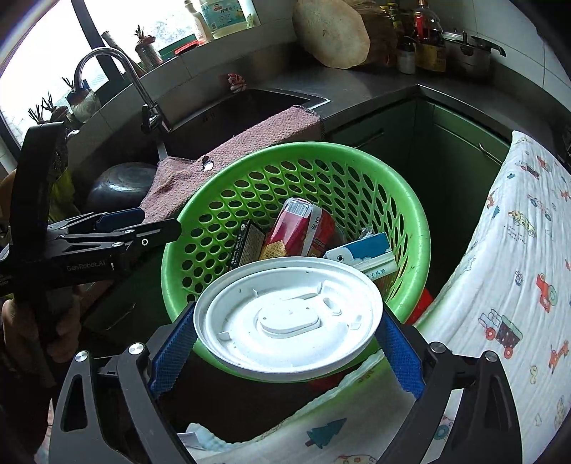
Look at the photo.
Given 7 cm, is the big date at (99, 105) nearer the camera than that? This photo doesn't show any big date.
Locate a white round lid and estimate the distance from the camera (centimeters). (289, 314), 10.6 cm
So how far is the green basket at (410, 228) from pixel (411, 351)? The vector from the green basket at (410, 228) to pixel (411, 351) has a length of 13.2 cm.
